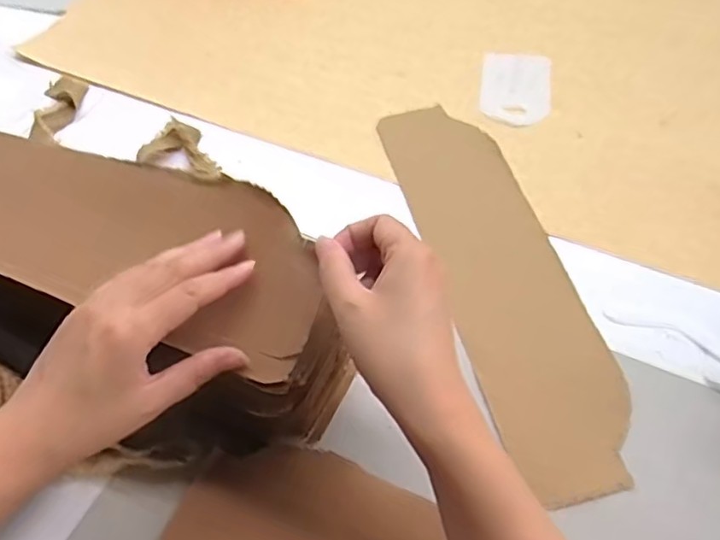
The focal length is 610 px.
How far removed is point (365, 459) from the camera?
555 mm

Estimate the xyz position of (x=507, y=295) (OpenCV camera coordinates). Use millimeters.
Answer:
(123, 21, 509)

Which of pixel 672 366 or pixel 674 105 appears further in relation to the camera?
pixel 674 105

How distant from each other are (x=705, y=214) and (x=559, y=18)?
1.086 feet

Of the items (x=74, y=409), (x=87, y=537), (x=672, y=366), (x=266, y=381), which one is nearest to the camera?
(x=74, y=409)

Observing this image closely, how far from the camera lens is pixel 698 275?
1.671 feet

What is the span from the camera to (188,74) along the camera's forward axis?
2.395ft

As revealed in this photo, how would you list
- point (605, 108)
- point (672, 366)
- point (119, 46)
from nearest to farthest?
point (672, 366) → point (605, 108) → point (119, 46)

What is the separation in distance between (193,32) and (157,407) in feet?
1.875

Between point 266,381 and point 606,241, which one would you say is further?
point 606,241

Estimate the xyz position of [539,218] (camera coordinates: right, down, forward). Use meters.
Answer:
(0.164, -0.047, 0.559)

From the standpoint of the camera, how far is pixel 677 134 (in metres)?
0.583

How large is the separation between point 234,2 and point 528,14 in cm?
37.1

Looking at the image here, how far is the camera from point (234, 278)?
0.369m

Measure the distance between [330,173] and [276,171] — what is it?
56 mm

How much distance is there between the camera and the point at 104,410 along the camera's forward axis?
32.8 centimetres

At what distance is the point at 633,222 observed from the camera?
538 mm

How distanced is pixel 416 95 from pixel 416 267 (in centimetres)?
39.1

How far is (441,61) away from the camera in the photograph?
69.7cm

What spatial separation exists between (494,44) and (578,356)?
40.7 cm

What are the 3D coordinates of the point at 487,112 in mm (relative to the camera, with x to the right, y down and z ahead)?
(133, -165, 640)

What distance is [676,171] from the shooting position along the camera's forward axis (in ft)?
1.845

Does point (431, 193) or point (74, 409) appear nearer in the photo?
point (74, 409)
